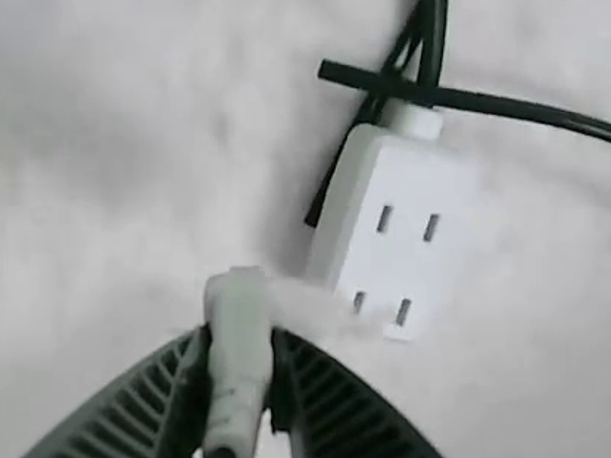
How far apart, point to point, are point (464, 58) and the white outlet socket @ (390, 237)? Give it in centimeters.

Roughly 4.9 cm in a straight line.

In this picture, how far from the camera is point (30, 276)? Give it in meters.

It's roughly 0.187 m from the lens.

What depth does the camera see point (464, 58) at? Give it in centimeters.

17.1 cm.

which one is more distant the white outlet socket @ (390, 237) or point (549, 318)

Farther: point (549, 318)

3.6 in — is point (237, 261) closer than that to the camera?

No

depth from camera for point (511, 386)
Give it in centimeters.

Estimated at 20.5 cm.

